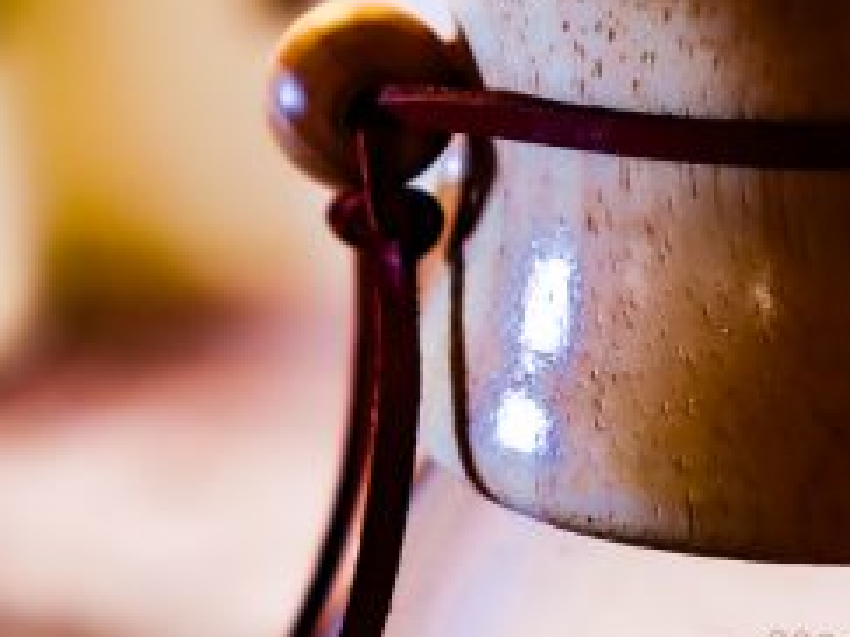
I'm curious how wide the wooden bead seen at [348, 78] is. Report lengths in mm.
20 mm.
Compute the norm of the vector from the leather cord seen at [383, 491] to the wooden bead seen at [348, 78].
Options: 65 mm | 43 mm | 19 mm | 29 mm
43 mm
